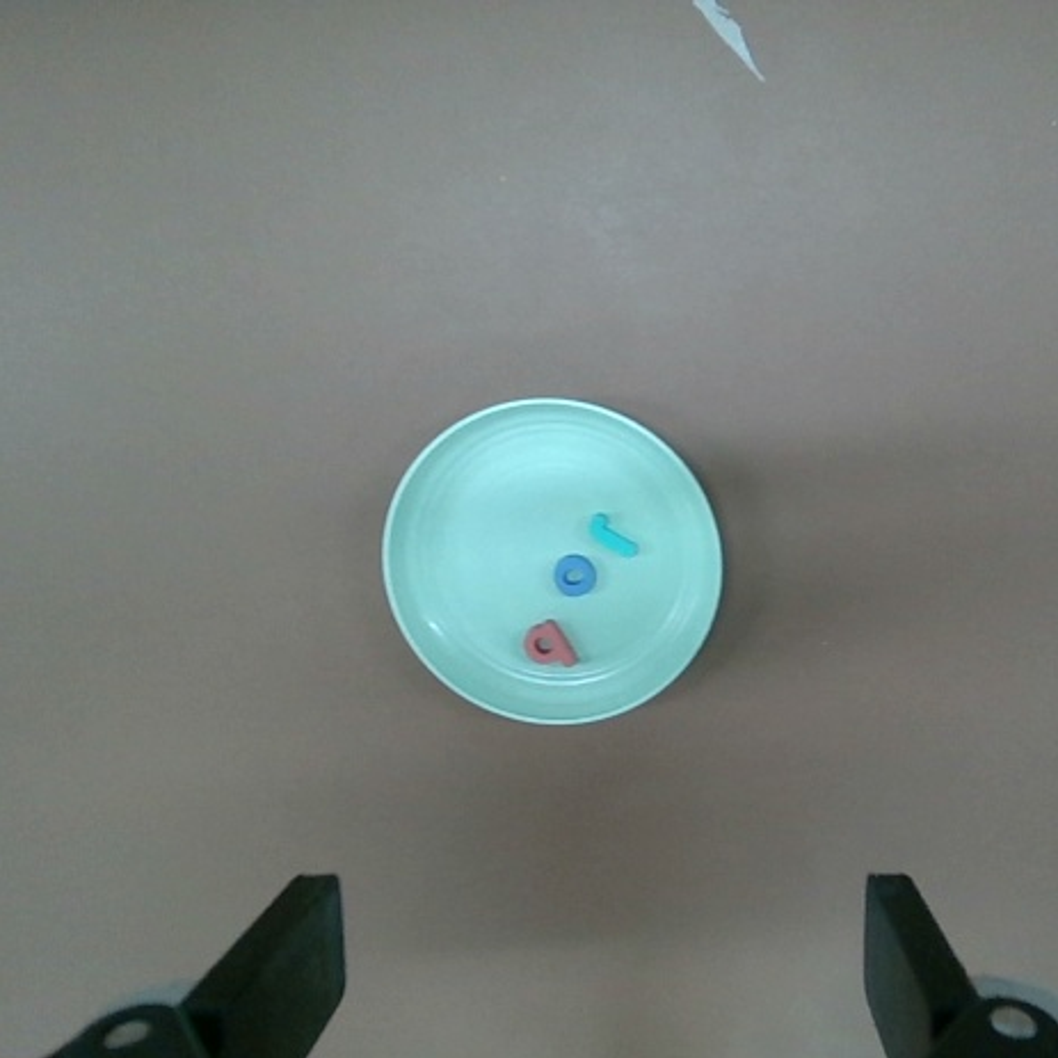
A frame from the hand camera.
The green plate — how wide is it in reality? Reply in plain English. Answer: My estimate is 20 centimetres.
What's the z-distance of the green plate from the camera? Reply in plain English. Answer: 53 centimetres.
